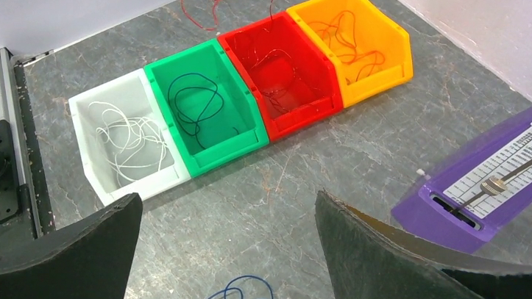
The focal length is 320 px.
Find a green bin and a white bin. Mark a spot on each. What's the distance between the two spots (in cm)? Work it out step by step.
Green bin: at (229, 158), depth ≈ 44.2 cm
White bin: at (155, 180), depth ≈ 43.2 cm
Difference across the image ≈ 10.4 cm
Depth difference = 44.2 - 43.2 = 1.0 cm
Straight-line distance = sqrt(difference across the image^2 + depth difference^2) = sqrt(10.4^2 + 1.0^2) = 10.4 cm
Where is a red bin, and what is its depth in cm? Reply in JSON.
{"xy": [306, 117], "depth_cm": 45.5}
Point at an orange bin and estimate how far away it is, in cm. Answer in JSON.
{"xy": [380, 84], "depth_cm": 46.6}
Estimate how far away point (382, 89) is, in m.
0.469
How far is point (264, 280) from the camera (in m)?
0.393
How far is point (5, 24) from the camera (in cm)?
64.2
